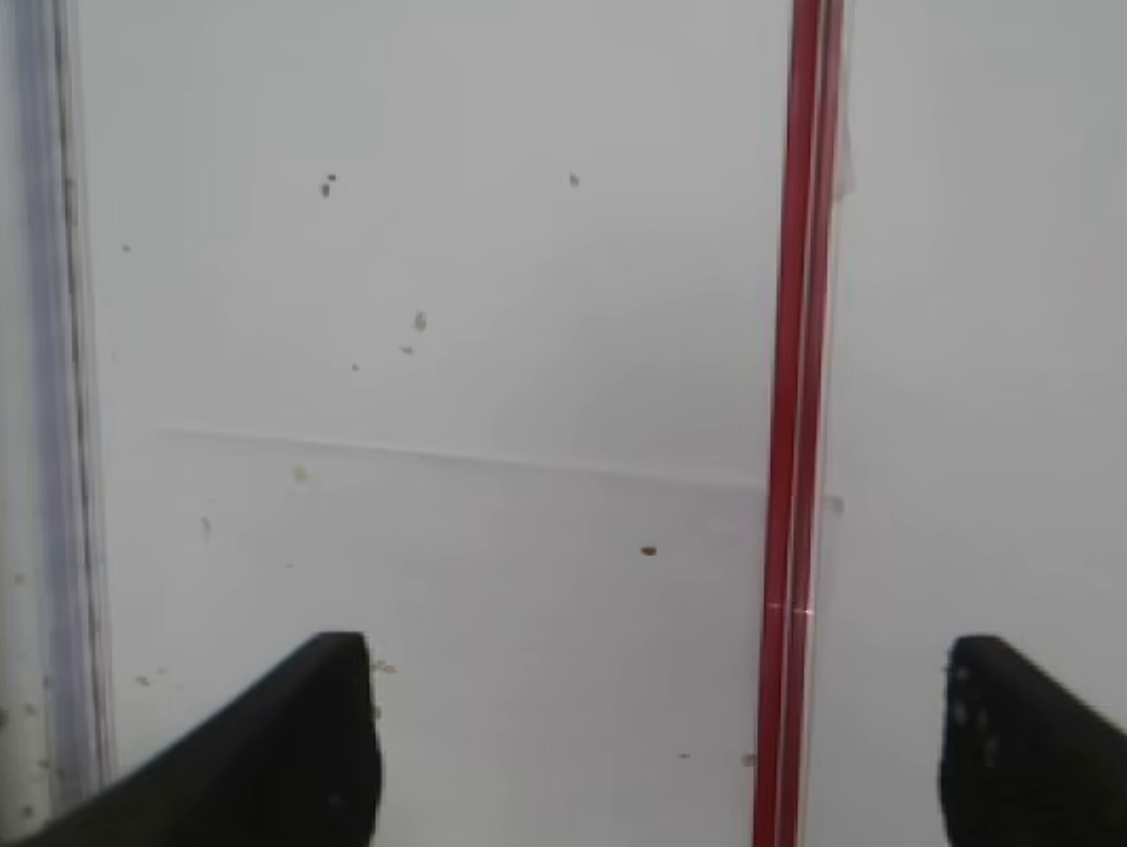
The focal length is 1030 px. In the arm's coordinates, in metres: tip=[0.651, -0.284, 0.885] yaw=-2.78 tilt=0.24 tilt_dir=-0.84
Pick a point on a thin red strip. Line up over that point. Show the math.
Thin red strip: at (805, 463)
Where the gripper would land: (701, 498)
Gap right in the picture ≈ 0.022 m
Gap up in the picture ≈ 0.009 m
Picture right, in the arm's axes = (cos(yaw), sin(yaw)) = (cos(-2.78), sin(-2.78)) = (-0.935, -0.354)
Picture up, in the arm's axes = (-sin(yaw), cos(yaw)) = (0.354, -0.935)
Move = gap right × picture right + gap up × picture up = 0.022 × (-0.935, -0.354) + 0.009 × (0.354, -0.935) = (-0.017, -0.016) m
New position = tip + move = (0.651, -0.284) + (-0.017, -0.016) = (0.634, -0.300) m
Length of the move = √((-0.017)² + (-0.016)²) = 0.023 m
Lined up before the move (within 0.02 m)? 0.023 ≥ 0.02, so no
